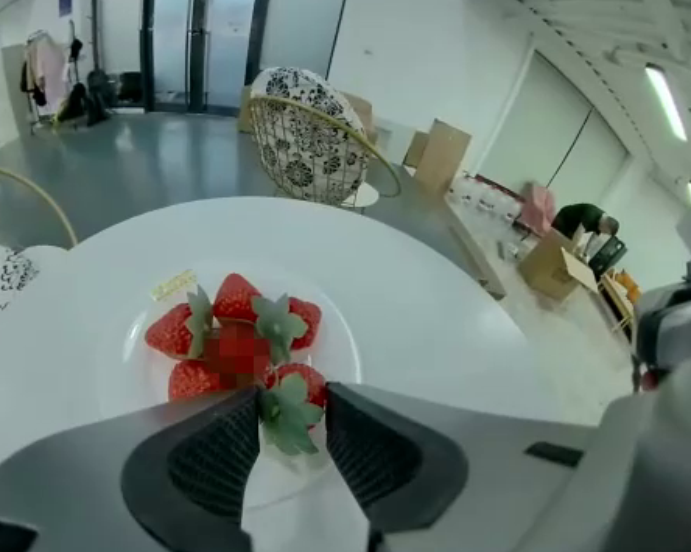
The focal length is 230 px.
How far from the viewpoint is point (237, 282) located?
0.437ft

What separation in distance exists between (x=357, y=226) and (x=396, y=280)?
86mm

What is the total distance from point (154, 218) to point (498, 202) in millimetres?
4476

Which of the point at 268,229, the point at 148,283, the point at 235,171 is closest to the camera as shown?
the point at 148,283

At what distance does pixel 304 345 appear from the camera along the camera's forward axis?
139mm

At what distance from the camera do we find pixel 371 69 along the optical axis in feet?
7.493

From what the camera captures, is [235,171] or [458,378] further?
[235,171]

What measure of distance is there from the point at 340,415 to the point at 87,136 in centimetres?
378.8

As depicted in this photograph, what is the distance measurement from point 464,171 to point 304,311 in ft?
13.045

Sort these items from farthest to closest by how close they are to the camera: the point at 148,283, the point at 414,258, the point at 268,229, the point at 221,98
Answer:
the point at 221,98 > the point at 414,258 > the point at 268,229 > the point at 148,283

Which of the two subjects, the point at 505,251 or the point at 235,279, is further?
the point at 505,251

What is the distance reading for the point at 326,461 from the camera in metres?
0.110

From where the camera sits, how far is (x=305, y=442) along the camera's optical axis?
0.090m

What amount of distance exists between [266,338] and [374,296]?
0.118m

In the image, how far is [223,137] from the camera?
7.510ft

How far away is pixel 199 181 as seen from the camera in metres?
1.646

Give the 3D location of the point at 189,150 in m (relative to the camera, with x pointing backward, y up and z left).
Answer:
(-1.914, 1.349, 1.570)

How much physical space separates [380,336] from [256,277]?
0.349ft

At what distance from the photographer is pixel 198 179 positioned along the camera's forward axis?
5.400ft

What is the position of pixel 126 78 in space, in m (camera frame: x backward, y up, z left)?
(-1.841, 2.983, 2.983)

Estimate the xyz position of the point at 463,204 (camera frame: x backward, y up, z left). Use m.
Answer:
(-3.441, 1.053, -1.794)

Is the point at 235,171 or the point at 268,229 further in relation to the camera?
the point at 235,171

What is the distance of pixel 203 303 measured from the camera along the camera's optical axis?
0.105m
